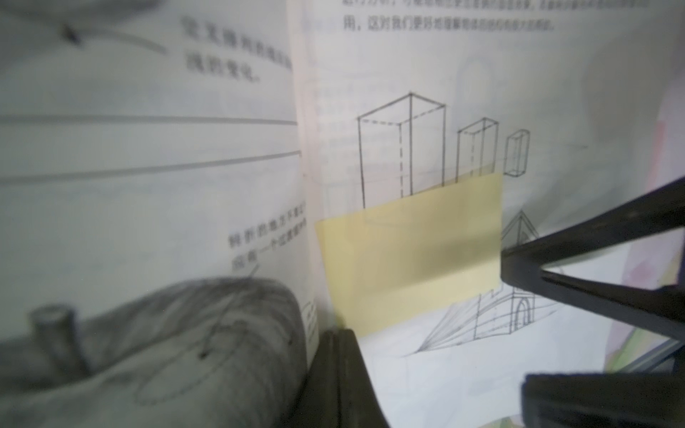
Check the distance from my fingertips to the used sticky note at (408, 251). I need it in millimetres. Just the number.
44
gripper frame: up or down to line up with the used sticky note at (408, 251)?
up
